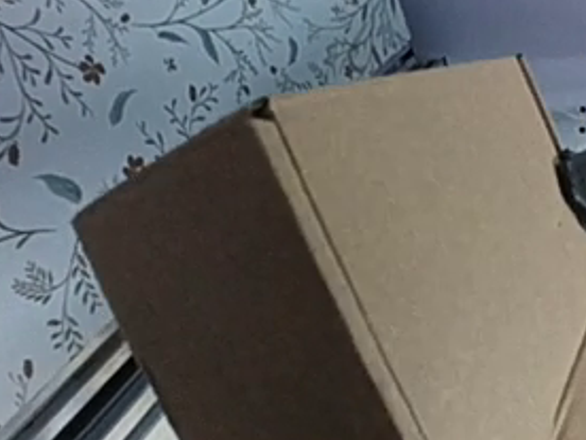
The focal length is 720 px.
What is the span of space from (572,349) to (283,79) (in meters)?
0.419

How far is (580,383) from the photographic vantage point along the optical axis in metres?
0.175

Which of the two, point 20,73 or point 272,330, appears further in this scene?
point 20,73

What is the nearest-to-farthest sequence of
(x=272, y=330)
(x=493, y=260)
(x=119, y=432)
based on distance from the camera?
(x=272, y=330) → (x=493, y=260) → (x=119, y=432)

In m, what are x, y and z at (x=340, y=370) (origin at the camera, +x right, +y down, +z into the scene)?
(0.007, 0.023, 0.108)

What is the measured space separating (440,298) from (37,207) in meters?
0.274

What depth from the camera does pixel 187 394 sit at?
125 mm

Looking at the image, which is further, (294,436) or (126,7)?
(126,7)

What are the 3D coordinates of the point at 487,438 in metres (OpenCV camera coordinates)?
(0.035, 0.041, 0.126)

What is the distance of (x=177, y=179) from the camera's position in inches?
4.53

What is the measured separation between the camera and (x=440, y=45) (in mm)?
834

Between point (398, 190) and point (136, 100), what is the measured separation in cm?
32.2

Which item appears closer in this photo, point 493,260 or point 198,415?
point 198,415

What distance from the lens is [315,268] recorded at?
0.347ft

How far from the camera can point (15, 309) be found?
33.6 cm

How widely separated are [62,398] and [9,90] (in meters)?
0.158

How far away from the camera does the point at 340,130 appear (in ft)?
0.407

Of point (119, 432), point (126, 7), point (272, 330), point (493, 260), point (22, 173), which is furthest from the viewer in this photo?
point (126, 7)

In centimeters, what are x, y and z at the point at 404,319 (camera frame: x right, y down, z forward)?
(1.8, 1.7, 11.9)

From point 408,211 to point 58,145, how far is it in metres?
0.283

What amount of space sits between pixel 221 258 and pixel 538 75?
768 mm

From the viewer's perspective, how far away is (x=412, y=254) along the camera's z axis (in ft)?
0.427

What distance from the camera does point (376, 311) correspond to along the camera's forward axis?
0.371 ft
